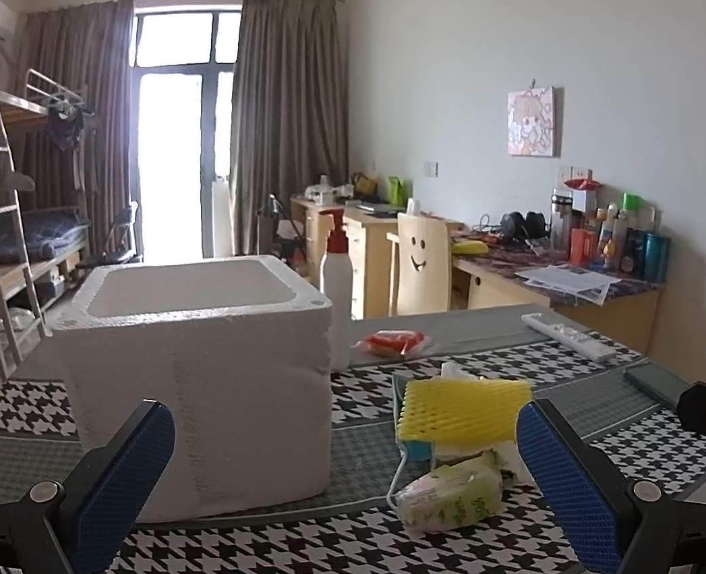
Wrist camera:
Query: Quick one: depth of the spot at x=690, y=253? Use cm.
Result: 97.2 centimeters.
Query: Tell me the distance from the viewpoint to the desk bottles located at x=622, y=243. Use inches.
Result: 45.7 inches.
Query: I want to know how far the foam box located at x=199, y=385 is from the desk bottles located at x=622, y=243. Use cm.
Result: 136.2 centimeters.
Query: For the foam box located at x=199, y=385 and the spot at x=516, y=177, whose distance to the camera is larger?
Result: The spot at x=516, y=177.
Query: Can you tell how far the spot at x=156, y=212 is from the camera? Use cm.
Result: 370.8 centimeters.
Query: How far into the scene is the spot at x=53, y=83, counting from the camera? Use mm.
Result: 2158 millimeters.
